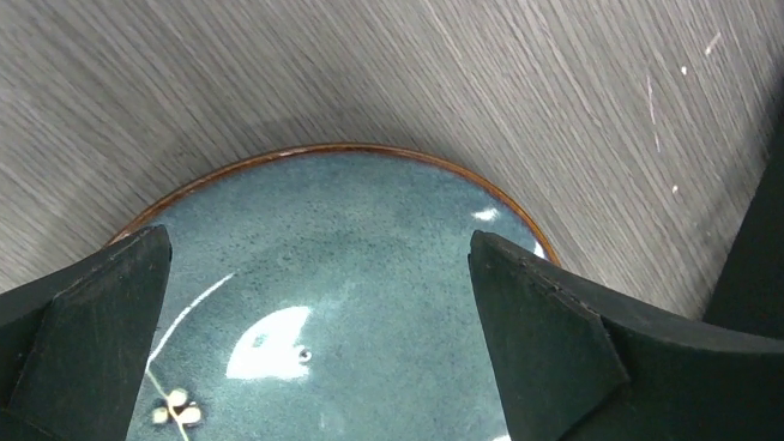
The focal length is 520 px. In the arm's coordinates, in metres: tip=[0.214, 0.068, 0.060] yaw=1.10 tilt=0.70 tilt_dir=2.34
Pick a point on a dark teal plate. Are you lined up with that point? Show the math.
Dark teal plate: at (318, 366)
Spot straight below the gripper: (292, 212)
Error right in the picture ≈ 0.012 m
Error up in the picture ≈ -0.068 m
Picture right, in the arm's axes = (cos(yaw), sin(yaw)) = (cos(1.10), sin(1.10)) = (0.454, 0.891)
Picture up, in the arm's axes = (-sin(yaw), cos(yaw)) = (-0.891, 0.454)
Move = error right * picture right + error up * picture up = 0.012 * (0.454, 0.891) + (-0.068) * (-0.891, 0.454) = (0.066, -0.020) m
Goal = tip + move = (0.214, 0.068) + (0.066, -0.020) = (0.280, 0.048) m
Length of the move = sqrt(0.066^2 + (-0.020)^2) = 0.069 m
Lined up (within 0.02 m)? 0.069 >= 0.02, so no
